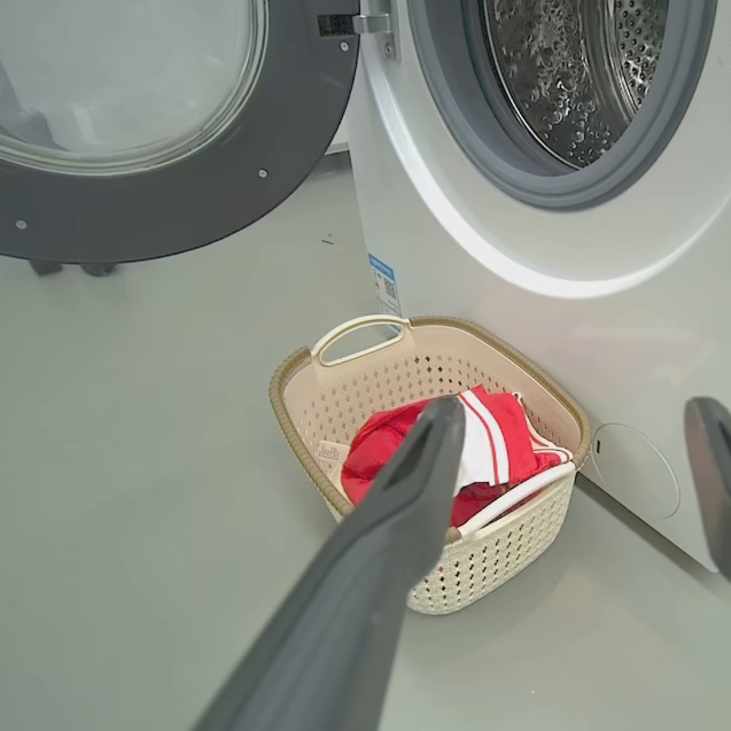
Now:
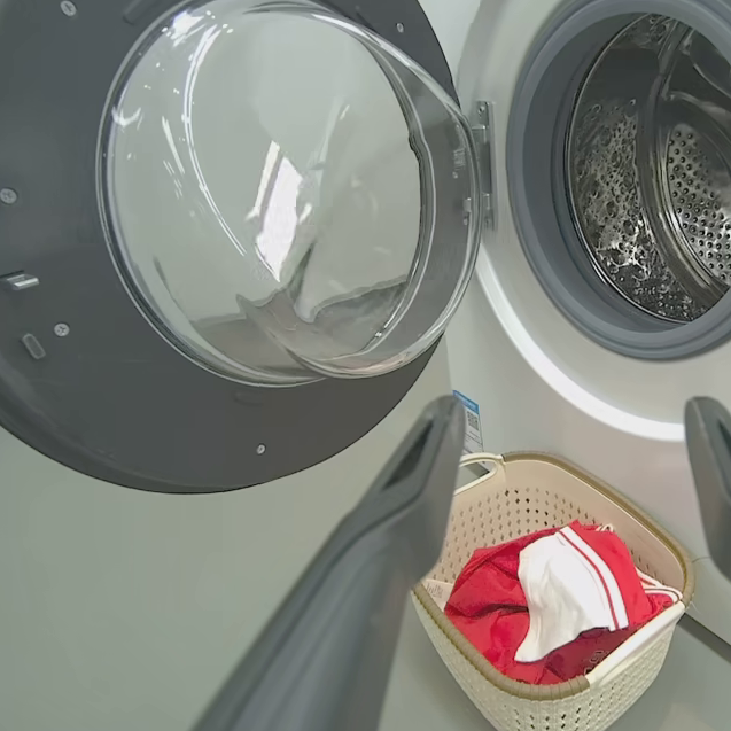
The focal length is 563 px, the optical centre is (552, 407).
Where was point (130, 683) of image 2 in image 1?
[12, 540]
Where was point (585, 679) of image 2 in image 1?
[458, 531]
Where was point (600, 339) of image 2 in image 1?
[507, 185]
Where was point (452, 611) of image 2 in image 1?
[347, 473]
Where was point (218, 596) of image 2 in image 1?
[112, 459]
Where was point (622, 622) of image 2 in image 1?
[503, 478]
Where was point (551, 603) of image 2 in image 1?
hidden
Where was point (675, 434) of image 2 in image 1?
[580, 291]
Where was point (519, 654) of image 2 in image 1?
hidden
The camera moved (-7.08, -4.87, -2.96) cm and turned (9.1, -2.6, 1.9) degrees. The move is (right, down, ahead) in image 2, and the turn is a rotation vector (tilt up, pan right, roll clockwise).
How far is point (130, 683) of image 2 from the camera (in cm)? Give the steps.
Match in image 1: (12, 540)
Lens distortion: too large to triangulate
Estimated depth ≈ 55.0 cm
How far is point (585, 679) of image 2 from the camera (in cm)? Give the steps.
Match in image 1: (458, 531)
Lens distortion: small
Corrected for the turn = (458, 531) rotated by (-9.1, 2.6, -1.9) degrees = (486, 631)
Disparity in x = 486 - 585 = -99 px
Pixels from centre = 486 - 552 = -66 px
Depth = (focal length · move right - pixels from centre · move ahead) / disparity = (563 · (-7.08) - (-66) · (-2.96)) / (-99) = (-3986.04 - 195.36) / (-99) = -4181.4 / (-99) = 42.2 cm
